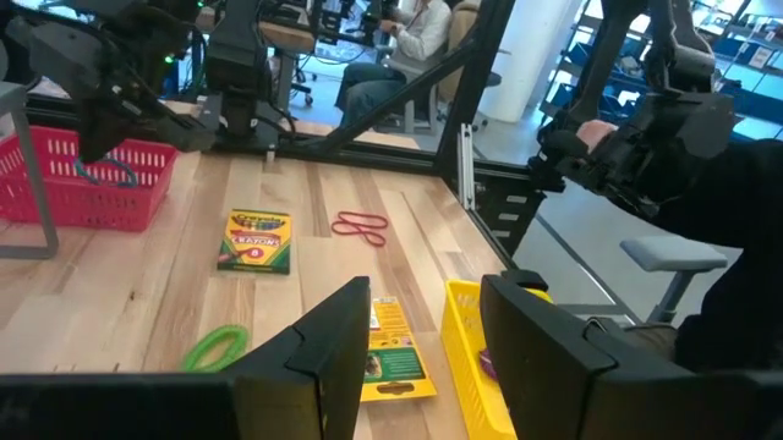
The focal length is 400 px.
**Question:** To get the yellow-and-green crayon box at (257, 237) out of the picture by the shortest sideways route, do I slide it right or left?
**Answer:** Left.

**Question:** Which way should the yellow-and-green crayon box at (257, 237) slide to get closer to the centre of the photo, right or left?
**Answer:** Right.

